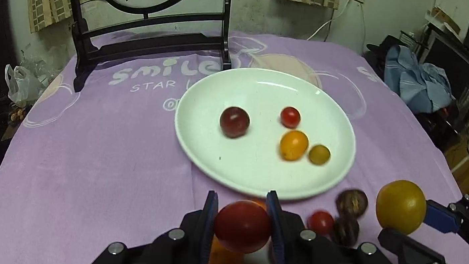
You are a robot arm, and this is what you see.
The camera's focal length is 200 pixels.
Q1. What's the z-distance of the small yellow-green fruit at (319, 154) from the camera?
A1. ~246 millimetres

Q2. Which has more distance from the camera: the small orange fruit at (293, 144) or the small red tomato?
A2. The small orange fruit

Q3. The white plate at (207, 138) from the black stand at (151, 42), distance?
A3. ~285 millimetres

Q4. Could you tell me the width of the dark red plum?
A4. ~38 millimetres

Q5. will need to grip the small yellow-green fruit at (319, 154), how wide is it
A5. ~27 millimetres

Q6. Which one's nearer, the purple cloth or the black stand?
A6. The purple cloth

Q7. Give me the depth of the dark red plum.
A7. ~256 millimetres

